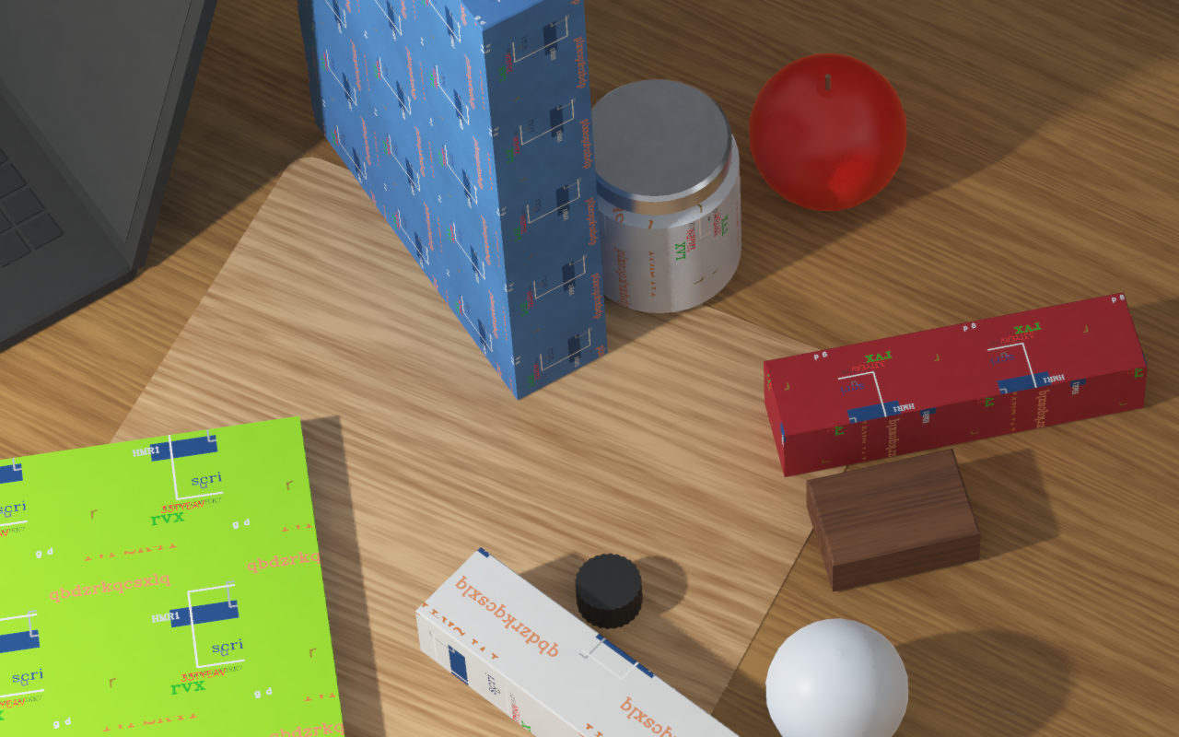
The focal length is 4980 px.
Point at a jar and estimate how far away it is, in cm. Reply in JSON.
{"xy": [665, 195], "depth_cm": 241.0}
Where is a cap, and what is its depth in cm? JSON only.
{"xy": [609, 590], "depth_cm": 238.1}
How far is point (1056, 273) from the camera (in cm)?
249.6
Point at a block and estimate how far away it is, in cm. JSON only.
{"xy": [893, 520], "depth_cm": 238.7}
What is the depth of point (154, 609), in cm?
238.5
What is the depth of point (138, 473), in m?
2.429
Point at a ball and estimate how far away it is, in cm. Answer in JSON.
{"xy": [836, 683], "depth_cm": 229.6}
